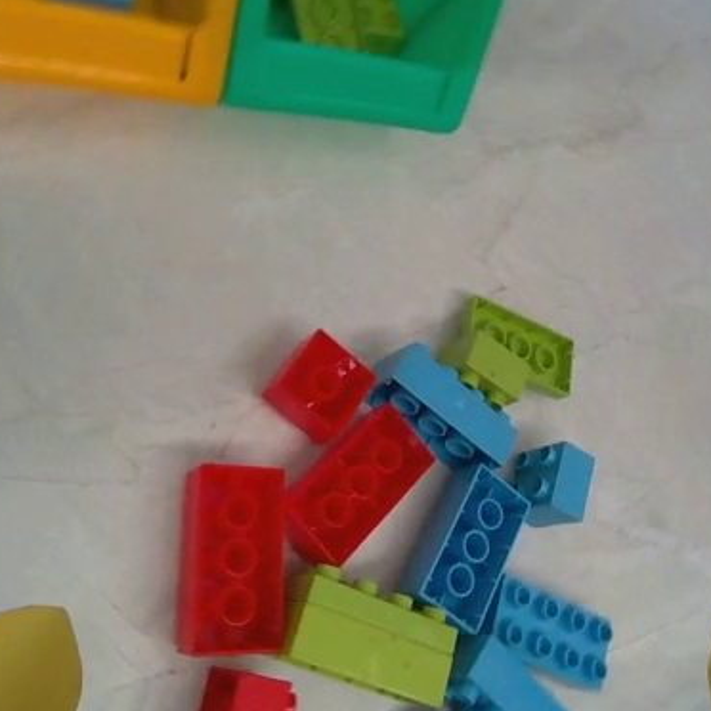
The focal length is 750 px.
If a pointer moved straight across the picture from right to left, would it pass the red lego located at 320,388 before the lime brick located at 534,341? Answer in JSON.
Answer: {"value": "no"}
When the lime brick located at 534,341 is dragged toward the photo's centre, which side of it trails, right or left? Answer in JSON.
Answer: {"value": "right"}
Sweeping your eyes right to left across the picture, which one do you see second, the blue brick located at 469,536 or the red lego located at 320,388? Answer in JSON.
Answer: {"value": "the red lego"}
If the photo were rotated 90 degrees clockwise, which would be further left: the blue brick located at 469,536 or the red lego located at 320,388? Answer in JSON.
Answer: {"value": "the blue brick"}
